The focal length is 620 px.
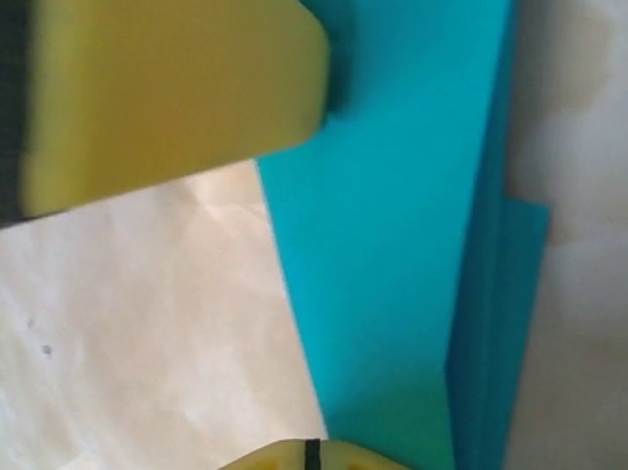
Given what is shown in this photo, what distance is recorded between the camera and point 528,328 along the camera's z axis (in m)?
0.073

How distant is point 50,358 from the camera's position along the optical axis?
0.519ft

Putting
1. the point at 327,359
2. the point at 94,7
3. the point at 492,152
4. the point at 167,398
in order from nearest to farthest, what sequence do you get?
the point at 94,7, the point at 492,152, the point at 327,359, the point at 167,398

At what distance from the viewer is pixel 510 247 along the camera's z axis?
0.072 metres

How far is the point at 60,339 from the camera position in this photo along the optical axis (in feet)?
0.504

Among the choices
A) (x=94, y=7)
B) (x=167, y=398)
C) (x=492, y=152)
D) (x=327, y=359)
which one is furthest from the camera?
(x=167, y=398)

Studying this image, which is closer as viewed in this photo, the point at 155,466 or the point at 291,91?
the point at 291,91

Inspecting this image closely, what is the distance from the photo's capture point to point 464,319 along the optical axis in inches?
2.99

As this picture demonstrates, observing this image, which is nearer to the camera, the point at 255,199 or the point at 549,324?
the point at 549,324

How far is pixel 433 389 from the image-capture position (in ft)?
0.263

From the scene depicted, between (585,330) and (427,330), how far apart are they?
19mm

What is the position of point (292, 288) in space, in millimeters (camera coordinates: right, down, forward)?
(-3, 8, 95)

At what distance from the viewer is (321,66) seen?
0.077 metres

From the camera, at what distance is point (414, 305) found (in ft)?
0.264

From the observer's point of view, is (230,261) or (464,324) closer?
(464,324)

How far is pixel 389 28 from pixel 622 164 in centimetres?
3.2

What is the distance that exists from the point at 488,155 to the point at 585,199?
0.038 ft

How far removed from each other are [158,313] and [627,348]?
0.087 meters

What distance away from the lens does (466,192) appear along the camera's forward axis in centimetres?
7.4

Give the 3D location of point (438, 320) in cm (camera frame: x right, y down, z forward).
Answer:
(1.6, 1.1, 7.8)

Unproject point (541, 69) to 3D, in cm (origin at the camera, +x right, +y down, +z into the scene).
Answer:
(2.6, -1.9, 6.9)

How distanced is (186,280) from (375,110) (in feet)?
0.178
